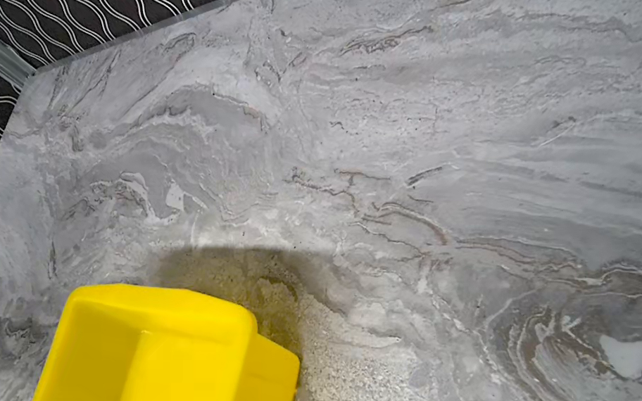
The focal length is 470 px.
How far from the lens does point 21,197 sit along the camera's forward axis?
0.60 meters

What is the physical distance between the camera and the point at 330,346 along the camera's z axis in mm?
299

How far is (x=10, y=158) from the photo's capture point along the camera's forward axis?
669mm

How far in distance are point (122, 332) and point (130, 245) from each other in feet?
0.37

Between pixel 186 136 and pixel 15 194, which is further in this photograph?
pixel 15 194

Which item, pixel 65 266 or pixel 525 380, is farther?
pixel 65 266

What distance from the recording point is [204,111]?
1.565ft

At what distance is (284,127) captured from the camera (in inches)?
16.22

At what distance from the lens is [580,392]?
0.23 m

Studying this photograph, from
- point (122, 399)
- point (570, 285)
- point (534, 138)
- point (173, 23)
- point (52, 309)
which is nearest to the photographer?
point (570, 285)

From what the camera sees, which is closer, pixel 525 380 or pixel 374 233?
pixel 525 380

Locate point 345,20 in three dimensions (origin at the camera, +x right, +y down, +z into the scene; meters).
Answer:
(0.017, -0.139, 0.433)

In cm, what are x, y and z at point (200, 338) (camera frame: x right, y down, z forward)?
(-9.2, 9.8, 33.9)

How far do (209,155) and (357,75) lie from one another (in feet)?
0.49

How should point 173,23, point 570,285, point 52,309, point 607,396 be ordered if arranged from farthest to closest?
point 173,23
point 52,309
point 570,285
point 607,396

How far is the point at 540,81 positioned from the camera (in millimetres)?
319

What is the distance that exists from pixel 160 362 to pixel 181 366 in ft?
0.07

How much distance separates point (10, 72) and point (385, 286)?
800 millimetres

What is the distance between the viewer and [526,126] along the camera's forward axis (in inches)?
12.18

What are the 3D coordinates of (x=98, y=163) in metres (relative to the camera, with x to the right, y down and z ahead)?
(-0.261, -0.039, 0.536)

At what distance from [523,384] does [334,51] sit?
0.29 m

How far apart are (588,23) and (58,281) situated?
499 millimetres

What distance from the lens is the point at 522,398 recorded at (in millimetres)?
239
